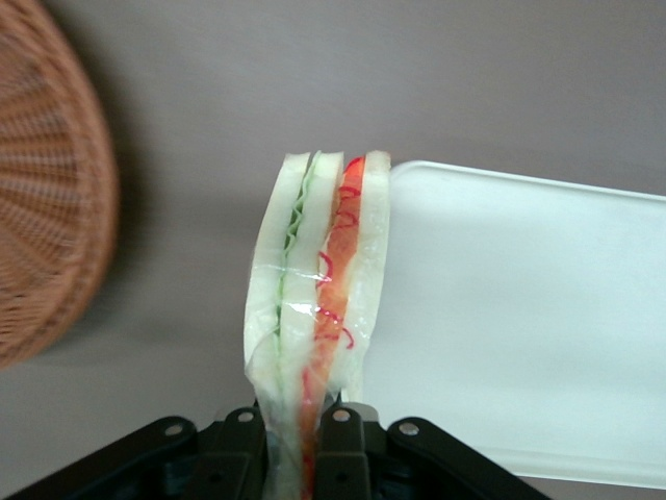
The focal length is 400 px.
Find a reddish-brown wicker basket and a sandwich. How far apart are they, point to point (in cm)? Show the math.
Reddish-brown wicker basket: pixel (47, 188), depth ≈ 28.3 cm
Sandwich: pixel (317, 281), depth ≈ 14.1 cm
Difference in the image plane ≈ 20.5 cm
Depth difference = 28.3 − 14.1 = 14.2 cm
Total distance = √(difference in the image plane² + depth difference²) = √(20.5² + 14.2²) = 24.9 cm
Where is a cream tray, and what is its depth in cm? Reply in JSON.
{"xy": [520, 311], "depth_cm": 33.3}
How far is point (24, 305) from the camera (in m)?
0.292
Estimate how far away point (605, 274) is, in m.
0.325
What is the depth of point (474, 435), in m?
0.366
